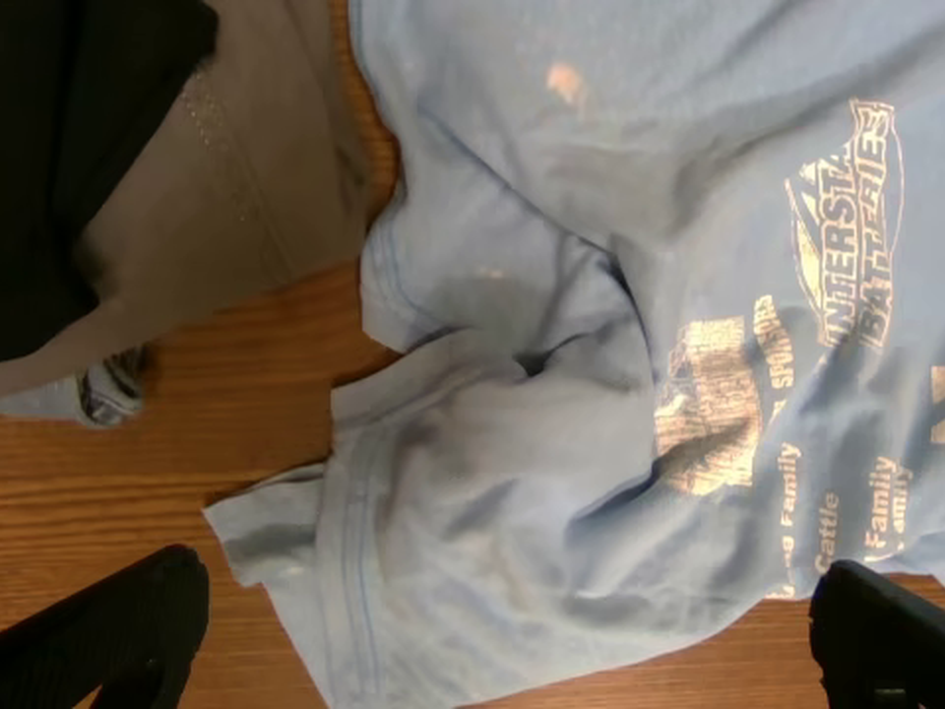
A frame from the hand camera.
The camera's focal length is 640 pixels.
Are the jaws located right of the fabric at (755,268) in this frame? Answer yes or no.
no

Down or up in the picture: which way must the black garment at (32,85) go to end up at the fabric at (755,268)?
down

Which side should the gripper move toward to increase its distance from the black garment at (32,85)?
right

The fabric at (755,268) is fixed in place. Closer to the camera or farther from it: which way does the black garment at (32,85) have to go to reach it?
farther

